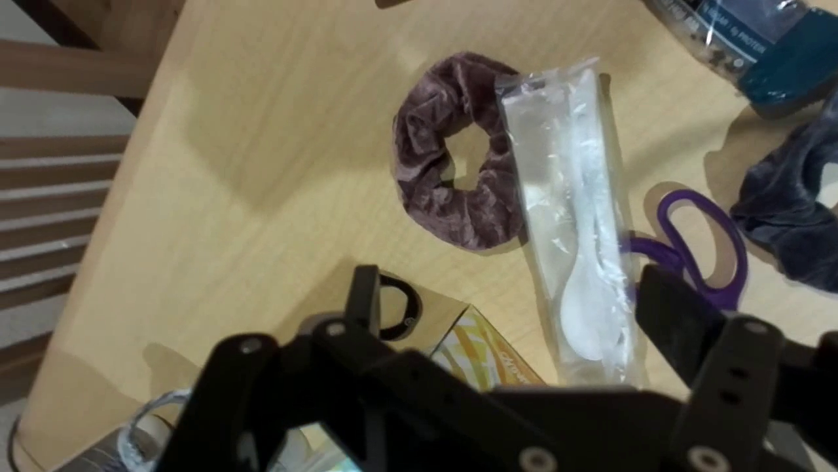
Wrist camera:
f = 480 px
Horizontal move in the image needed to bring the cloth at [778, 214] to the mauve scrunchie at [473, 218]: left.
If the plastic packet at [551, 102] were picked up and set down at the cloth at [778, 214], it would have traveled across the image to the right.
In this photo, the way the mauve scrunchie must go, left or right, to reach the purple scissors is right.
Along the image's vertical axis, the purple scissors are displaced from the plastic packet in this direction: down.
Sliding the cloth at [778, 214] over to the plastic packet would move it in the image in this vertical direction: up.
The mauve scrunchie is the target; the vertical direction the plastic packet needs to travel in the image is down.
